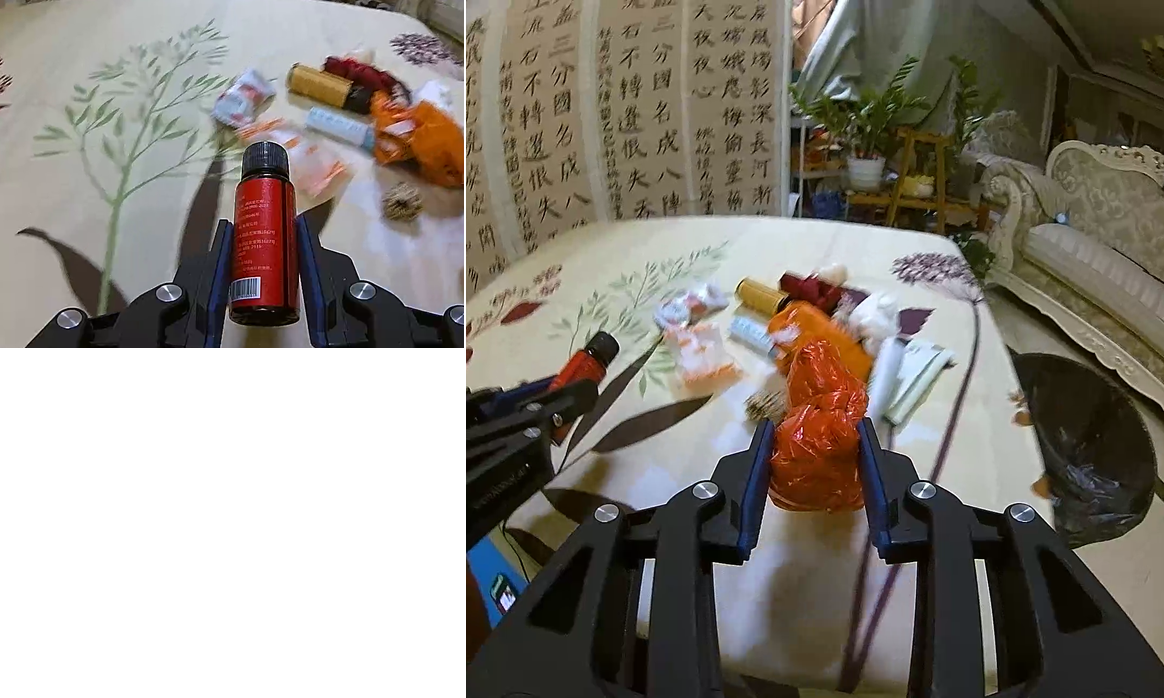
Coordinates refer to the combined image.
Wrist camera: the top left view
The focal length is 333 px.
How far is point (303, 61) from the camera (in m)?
0.324
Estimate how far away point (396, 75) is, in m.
0.327
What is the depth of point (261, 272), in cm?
9.7
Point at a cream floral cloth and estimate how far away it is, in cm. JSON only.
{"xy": [18, 162], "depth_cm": 19.1}
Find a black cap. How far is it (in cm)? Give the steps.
Location: (265, 160)
Edge pixels: (242, 160), (287, 160)
Size in the image = 287 − 242 = 45 px
Actual size ≈ 1.8 cm
Depth = focal length × actual size ÷ size in the image = 333 × 1.8 ÷ 45 = 13.3 cm
